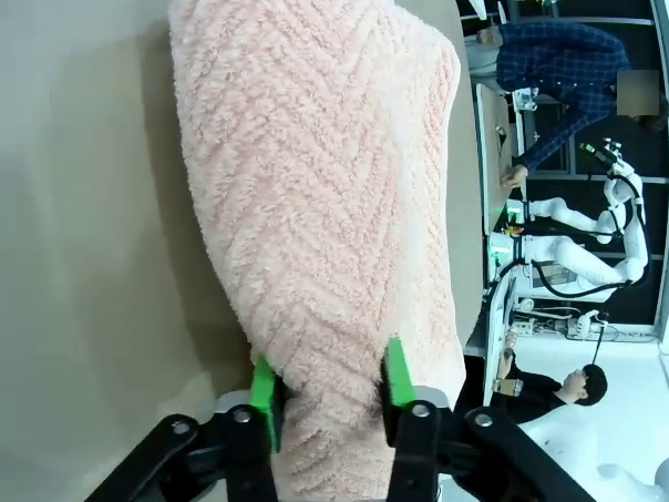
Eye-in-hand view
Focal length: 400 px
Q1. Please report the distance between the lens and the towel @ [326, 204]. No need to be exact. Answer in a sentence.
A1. The towel @ [326, 204] is at a depth of 12 centimeters.

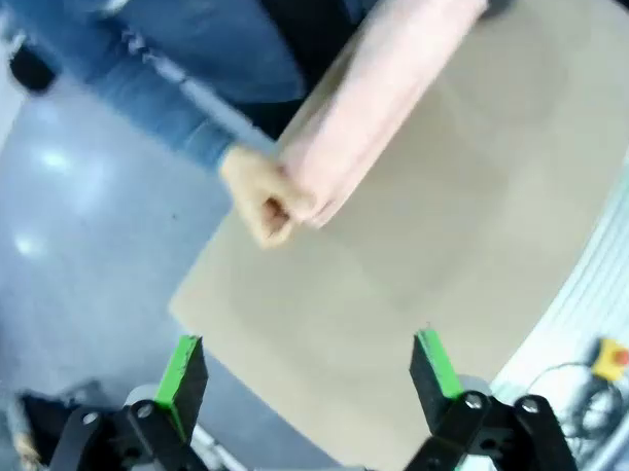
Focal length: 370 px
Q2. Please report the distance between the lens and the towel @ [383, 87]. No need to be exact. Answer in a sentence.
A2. The towel @ [383, 87] is at a depth of 43 centimeters.

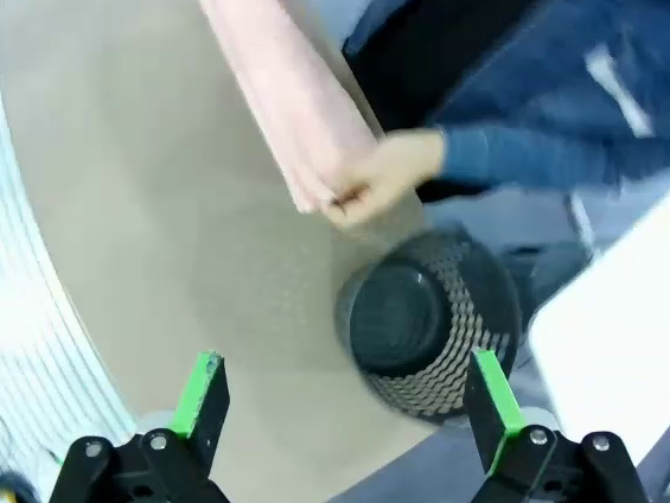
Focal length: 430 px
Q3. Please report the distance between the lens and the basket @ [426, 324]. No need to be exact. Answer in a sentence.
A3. The basket @ [426, 324] is at a depth of 72 centimeters.

